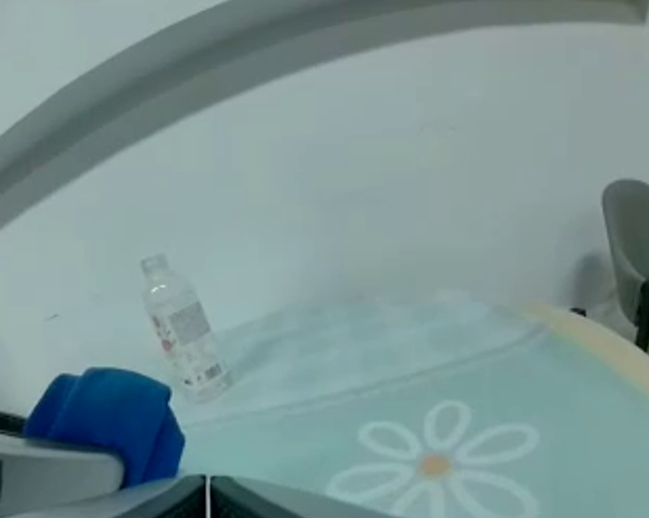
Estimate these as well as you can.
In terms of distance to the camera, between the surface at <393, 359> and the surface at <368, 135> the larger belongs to the surface at <368, 135>.
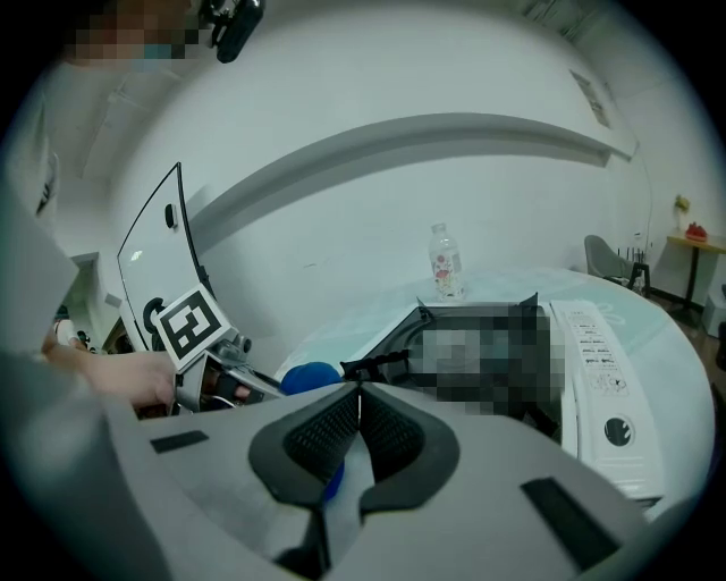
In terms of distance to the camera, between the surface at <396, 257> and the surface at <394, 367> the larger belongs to the surface at <396, 257>.
